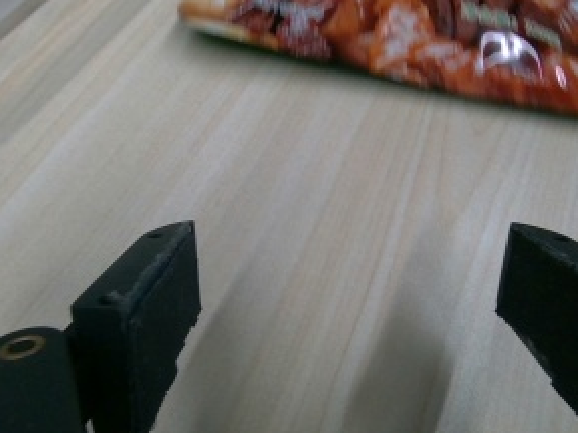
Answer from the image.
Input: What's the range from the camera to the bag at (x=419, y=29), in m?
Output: 0.158 metres
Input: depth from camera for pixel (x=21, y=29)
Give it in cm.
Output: 15.7 centimetres
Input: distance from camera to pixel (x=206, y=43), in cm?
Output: 16.0 centimetres
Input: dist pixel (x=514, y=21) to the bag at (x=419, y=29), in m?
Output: 0.038 metres
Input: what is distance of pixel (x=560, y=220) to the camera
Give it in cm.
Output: 13.6 centimetres
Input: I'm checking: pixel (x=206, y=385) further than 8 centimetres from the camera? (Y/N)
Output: Y
